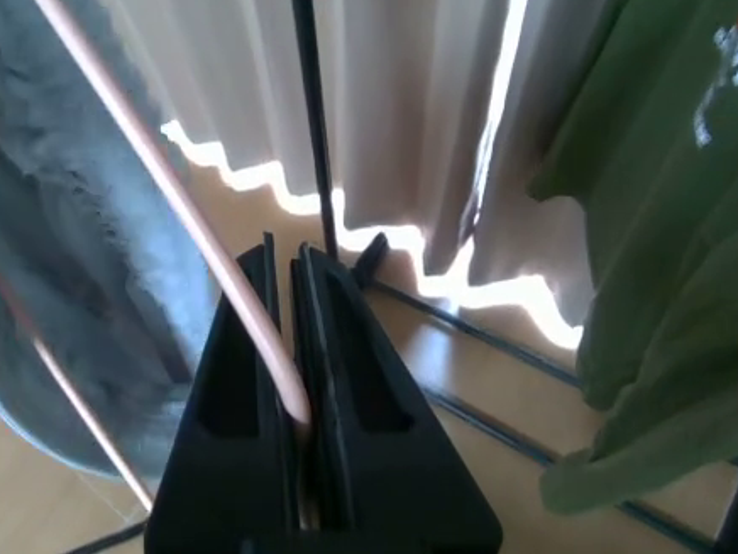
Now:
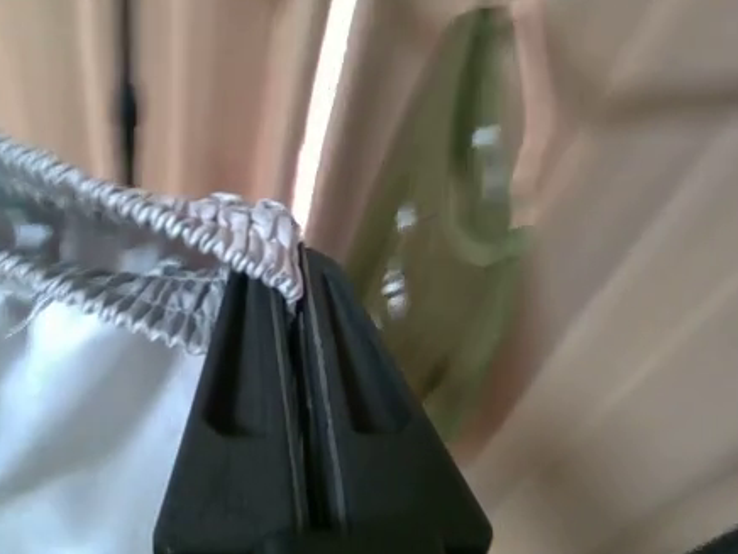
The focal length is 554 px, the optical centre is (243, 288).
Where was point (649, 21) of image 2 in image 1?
out of view
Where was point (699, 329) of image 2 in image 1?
out of view
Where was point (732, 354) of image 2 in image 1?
out of view
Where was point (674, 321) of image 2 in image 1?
out of view
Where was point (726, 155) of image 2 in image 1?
out of view
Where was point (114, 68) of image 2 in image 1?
out of view
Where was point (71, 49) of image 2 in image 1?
out of view
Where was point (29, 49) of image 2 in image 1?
out of view
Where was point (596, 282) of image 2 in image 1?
out of view
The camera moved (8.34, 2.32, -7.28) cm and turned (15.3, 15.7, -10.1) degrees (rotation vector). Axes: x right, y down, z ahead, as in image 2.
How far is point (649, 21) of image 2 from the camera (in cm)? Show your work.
Match in image 1: out of view, so can't triangulate
Estimated depth ≈ 44.7 cm
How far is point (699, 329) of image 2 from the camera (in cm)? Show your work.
Match in image 1: out of view, so can't triangulate
Estimated depth ≈ 58.0 cm
